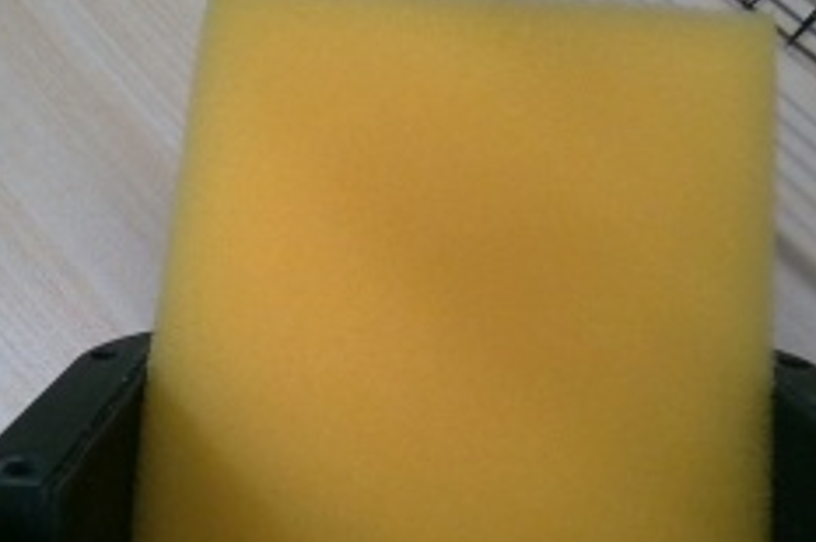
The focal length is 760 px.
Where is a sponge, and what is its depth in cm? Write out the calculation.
Location: (460, 375)
Edges: (152, 361), (768, 378)
Apparent size = sqrt((768 - 152)**2 + (378 - 361)**2) = 616 px
Actual size ~ 6.8 cm
Depth = focal length * actual size / apparent size = 760 * 6.8 / 616 = 8.4 cm
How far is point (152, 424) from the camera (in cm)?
8.4
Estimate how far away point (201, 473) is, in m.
0.083
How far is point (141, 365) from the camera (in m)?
0.088
